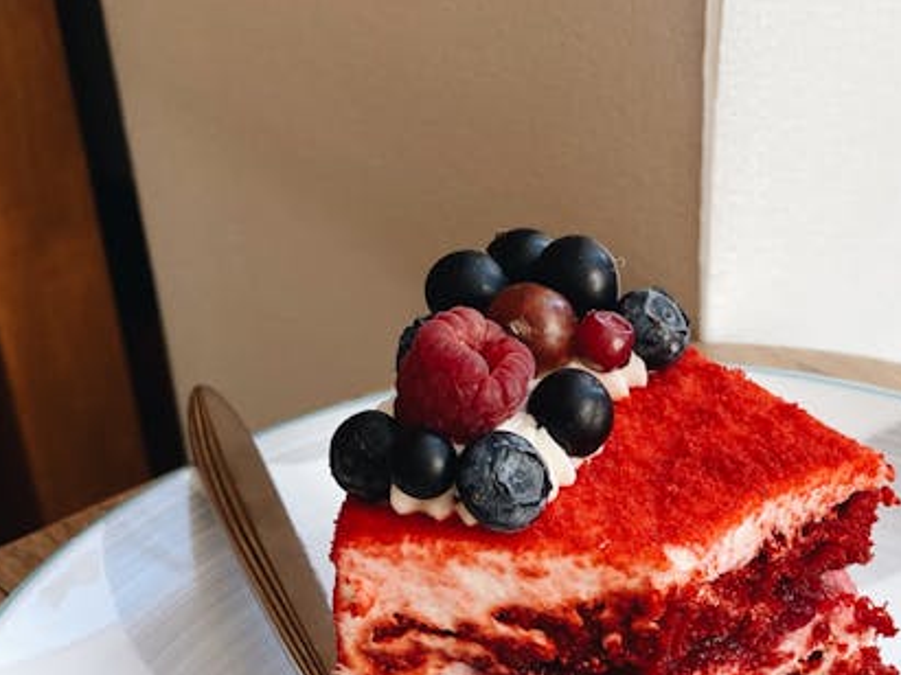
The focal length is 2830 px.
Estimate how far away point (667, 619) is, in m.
0.49
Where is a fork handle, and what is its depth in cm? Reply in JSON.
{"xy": [292, 601], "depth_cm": 50.8}
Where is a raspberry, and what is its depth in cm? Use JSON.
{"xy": [463, 375], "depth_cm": 46.8}
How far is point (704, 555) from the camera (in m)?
0.48
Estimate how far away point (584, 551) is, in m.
0.48
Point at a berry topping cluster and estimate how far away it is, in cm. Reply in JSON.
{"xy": [509, 378], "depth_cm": 47.4}
